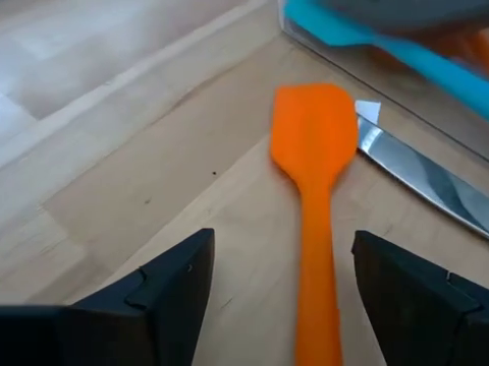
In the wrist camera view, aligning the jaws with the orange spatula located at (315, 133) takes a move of 1.6 cm to the right and 2.9 cm up.
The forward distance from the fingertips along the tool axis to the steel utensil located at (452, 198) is 1.5 cm.
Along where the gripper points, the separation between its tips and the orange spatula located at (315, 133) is 4.0 cm.
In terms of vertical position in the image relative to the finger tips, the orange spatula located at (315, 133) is further up.
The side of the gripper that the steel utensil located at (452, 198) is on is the right.
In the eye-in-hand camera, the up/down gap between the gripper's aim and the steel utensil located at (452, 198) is 1.0 cm up.
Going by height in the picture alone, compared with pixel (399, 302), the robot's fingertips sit higher.
